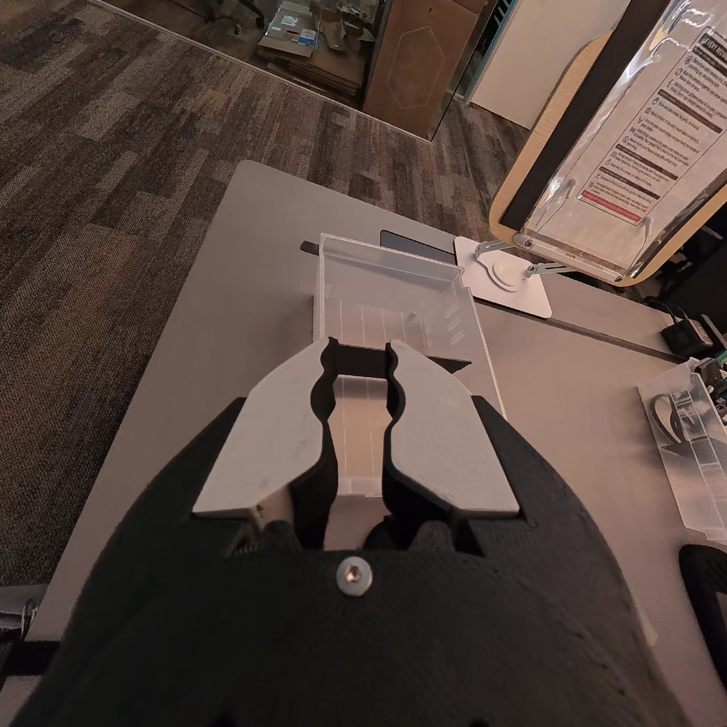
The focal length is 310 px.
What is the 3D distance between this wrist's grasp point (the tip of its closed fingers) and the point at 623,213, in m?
0.547

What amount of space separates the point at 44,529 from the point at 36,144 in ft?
5.005

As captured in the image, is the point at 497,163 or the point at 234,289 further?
the point at 497,163

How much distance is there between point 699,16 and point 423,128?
8.421 feet

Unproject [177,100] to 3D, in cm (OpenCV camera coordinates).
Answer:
(-103.1, -145.9, 169.2)

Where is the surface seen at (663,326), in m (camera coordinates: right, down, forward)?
(0.789, -0.096, 0.801)

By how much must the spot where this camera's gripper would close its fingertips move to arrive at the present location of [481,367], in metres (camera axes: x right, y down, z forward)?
(0.147, 0.012, 0.233)

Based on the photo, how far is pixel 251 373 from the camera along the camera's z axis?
36.9 cm

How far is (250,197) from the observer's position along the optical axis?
505mm

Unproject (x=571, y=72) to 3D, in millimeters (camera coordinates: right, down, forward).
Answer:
(241, -337, 353)

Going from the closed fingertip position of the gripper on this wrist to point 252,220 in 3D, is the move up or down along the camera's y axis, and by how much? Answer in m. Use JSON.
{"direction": "up", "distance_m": 0.218}

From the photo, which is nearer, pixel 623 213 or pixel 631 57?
pixel 631 57

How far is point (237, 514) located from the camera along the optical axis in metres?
0.062

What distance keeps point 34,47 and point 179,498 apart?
269.5 cm

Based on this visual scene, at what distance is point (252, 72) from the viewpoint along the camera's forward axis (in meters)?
2.101

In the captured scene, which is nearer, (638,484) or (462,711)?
(462,711)

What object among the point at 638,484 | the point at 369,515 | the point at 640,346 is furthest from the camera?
the point at 640,346

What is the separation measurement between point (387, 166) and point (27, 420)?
2.258 metres

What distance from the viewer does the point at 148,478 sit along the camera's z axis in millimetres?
290

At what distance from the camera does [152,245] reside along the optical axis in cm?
121.7

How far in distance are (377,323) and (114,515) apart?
37.3 cm

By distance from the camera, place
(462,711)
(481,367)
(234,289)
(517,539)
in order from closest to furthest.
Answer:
1. (462,711)
2. (517,539)
3. (481,367)
4. (234,289)

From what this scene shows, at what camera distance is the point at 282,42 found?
2179 mm

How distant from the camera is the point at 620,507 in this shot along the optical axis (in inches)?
18.55

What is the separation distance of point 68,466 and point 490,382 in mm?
1082

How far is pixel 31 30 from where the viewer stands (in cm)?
157.2

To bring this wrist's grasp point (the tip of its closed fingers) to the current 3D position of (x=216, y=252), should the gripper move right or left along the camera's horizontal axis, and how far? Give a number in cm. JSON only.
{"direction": "left", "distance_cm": 20.8}
